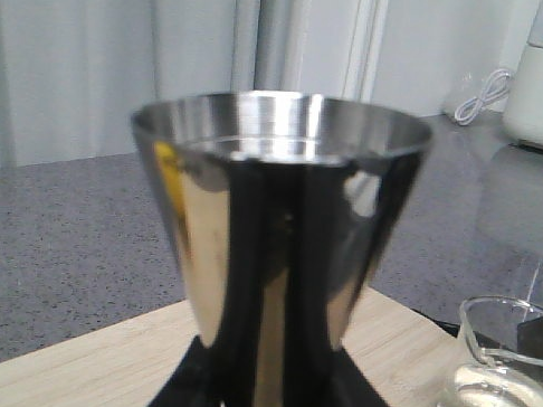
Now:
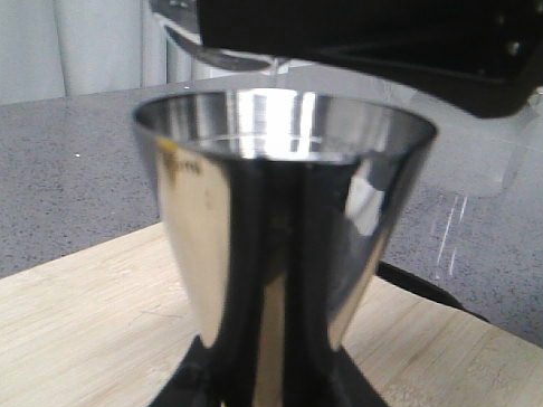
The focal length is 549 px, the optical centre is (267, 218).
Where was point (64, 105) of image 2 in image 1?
hidden
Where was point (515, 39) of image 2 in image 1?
moved
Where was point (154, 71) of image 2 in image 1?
hidden
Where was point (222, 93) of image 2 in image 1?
moved
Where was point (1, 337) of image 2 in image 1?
[109, 383]
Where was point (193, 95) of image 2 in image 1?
moved
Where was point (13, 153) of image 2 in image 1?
[113, 203]
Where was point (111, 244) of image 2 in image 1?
hidden
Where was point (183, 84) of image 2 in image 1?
hidden
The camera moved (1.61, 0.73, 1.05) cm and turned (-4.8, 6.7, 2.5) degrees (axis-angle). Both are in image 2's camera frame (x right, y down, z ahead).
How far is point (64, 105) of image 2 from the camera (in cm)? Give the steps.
Same point in image 1: hidden, so can't triangulate
Estimated depth ≈ 61.2 cm
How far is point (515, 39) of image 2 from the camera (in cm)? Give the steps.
Same point in image 1: it moved, so can't triangulate
Estimated depth ≈ 11.7 cm
